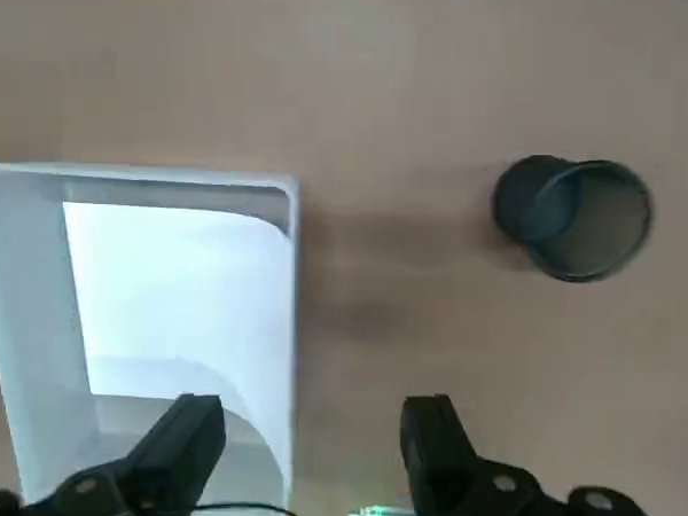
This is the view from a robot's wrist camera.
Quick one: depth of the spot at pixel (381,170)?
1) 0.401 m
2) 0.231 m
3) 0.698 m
1)
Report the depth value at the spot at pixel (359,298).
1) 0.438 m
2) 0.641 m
1)
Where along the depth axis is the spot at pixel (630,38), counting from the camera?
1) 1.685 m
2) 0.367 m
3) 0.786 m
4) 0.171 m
2)
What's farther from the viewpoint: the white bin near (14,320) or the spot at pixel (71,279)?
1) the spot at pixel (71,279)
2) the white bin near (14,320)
1)
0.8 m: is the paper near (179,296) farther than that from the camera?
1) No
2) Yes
1)
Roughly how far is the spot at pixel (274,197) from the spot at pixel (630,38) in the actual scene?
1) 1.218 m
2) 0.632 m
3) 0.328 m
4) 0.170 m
3)
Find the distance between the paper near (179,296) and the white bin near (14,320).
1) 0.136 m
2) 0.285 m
1)
